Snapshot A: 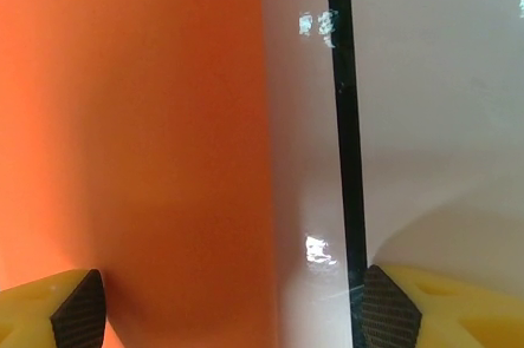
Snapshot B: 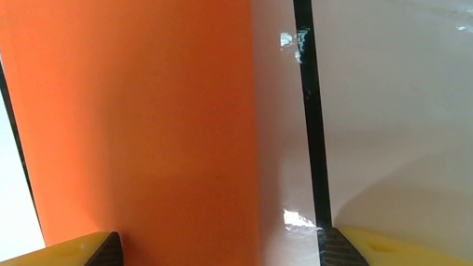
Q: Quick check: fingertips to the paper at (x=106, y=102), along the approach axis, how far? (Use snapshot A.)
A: 2.2 centimeters
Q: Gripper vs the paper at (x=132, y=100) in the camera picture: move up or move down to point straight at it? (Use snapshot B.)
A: up
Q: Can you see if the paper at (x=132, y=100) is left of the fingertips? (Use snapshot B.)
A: yep
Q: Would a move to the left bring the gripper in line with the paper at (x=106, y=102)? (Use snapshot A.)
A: yep
